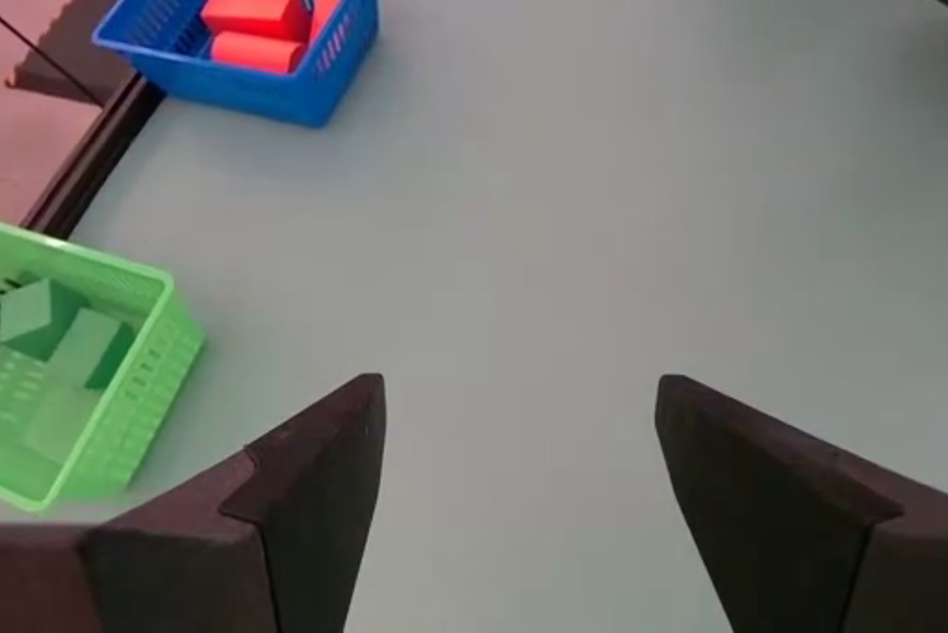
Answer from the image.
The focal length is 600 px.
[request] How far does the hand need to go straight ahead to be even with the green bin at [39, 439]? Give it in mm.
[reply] 182 mm forward.
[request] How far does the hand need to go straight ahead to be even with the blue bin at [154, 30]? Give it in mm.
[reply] 335 mm forward.
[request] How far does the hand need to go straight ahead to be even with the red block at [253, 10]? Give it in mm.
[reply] 329 mm forward.
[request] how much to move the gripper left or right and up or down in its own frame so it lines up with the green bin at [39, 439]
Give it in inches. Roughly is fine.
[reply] Aligning the claw with the green bin at [39, 439] in the gripper frame takes 10 in left and 5 in down.
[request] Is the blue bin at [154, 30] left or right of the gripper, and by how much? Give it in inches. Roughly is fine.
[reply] 9 in left, approximately.
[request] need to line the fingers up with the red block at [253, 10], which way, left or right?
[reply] Easy: left.
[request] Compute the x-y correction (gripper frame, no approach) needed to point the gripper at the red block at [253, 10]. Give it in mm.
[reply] It's 149 mm left and 102 mm up in the gripper's frame.
